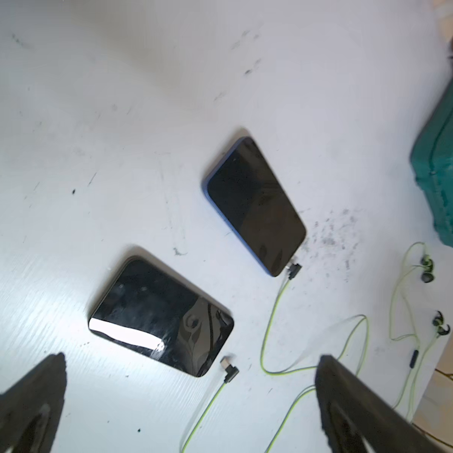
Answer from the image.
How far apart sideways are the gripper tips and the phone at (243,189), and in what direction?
right by 2.1 in
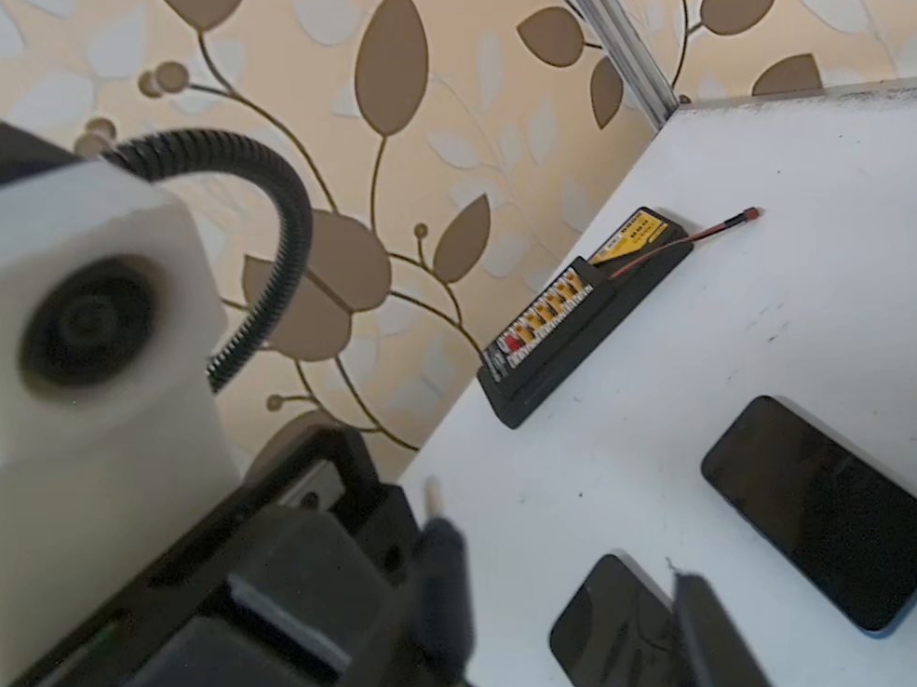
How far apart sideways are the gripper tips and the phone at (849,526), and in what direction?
right by 7.0 in
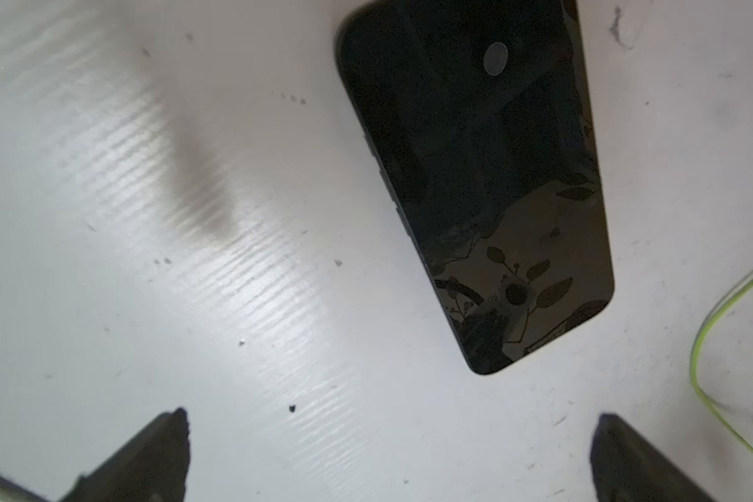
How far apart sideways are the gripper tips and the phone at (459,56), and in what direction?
right by 0.8 in
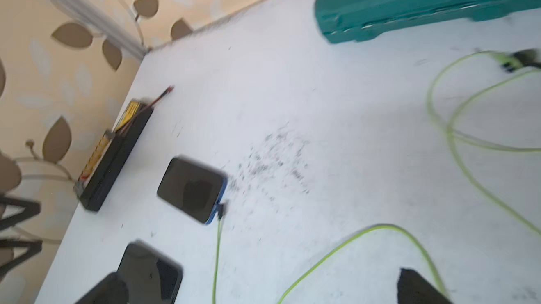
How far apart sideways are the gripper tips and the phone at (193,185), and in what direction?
left by 4.0 in
